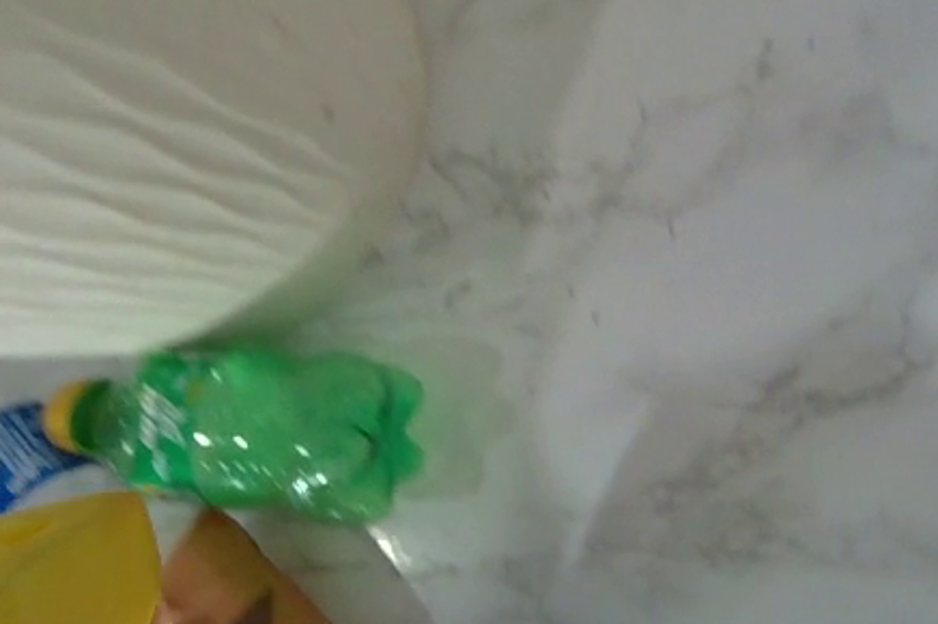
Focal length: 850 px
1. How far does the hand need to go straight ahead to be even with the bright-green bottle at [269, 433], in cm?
16.7 cm
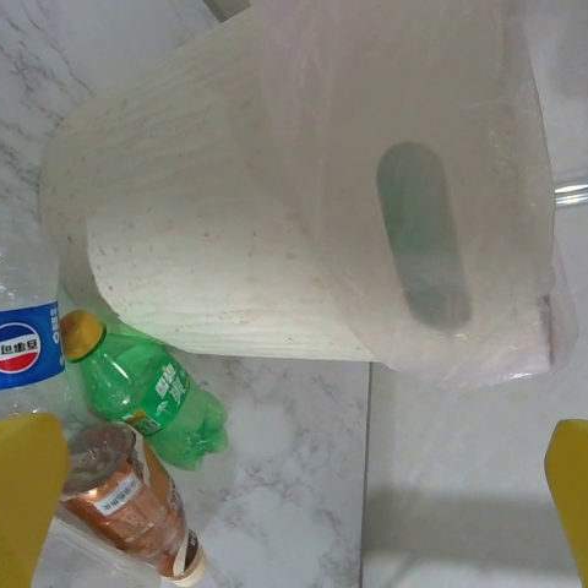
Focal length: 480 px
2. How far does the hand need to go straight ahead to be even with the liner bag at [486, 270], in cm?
9.8 cm
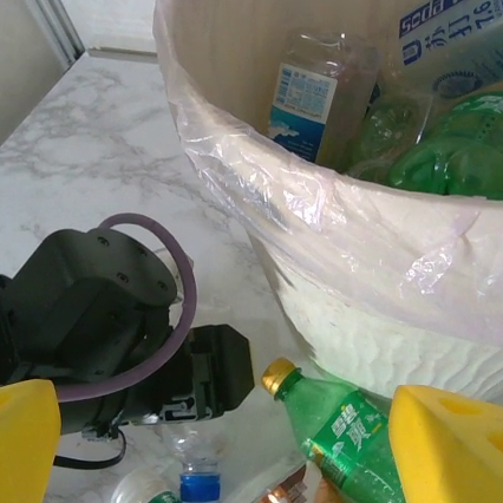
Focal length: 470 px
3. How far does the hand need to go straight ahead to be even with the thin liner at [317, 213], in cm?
6.2 cm
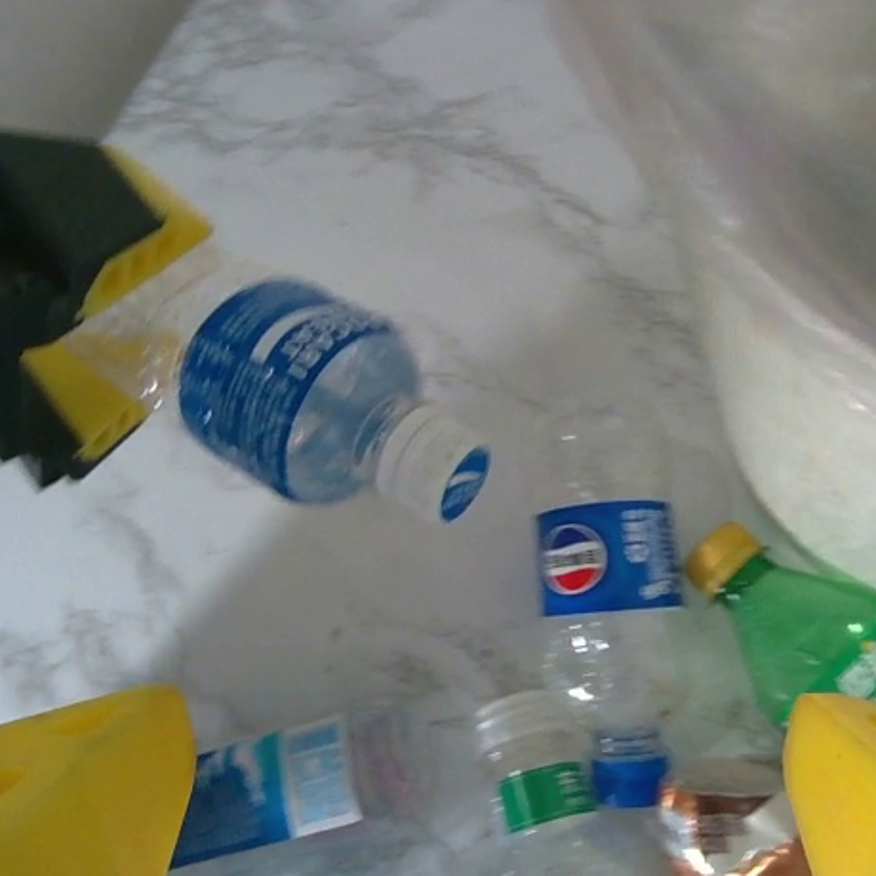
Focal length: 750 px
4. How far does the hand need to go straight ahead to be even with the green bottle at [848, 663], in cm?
12.6 cm
